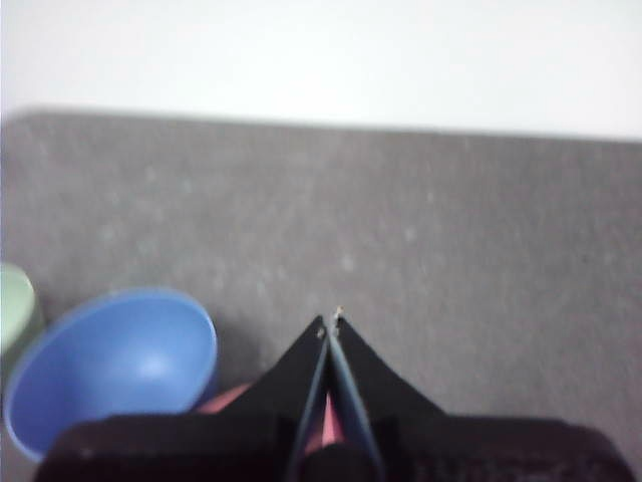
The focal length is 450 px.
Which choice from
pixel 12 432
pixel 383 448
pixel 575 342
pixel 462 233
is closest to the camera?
pixel 383 448

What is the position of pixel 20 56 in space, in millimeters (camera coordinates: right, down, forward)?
(-593, -352, 868)

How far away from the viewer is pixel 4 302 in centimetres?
42.6

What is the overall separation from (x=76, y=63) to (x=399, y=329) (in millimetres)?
795

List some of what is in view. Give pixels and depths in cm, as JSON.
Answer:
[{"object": "blue bowl", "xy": [109, 366], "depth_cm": 39.2}]

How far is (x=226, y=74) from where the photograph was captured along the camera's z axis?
0.78m

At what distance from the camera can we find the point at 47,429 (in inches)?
12.84

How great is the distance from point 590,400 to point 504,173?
1.151ft

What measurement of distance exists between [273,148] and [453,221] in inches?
13.06

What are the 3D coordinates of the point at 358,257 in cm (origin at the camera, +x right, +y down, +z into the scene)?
(3.4, 2.0, 51.4)

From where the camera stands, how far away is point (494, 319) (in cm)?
43.0

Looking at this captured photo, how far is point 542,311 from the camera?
433mm

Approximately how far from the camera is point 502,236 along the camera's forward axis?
1.721 feet

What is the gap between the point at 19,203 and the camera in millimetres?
654

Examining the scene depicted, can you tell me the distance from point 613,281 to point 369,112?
45.3cm

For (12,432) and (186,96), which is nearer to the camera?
(12,432)

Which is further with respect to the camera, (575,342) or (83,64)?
(83,64)

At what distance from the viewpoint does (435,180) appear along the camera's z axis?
63.0 cm
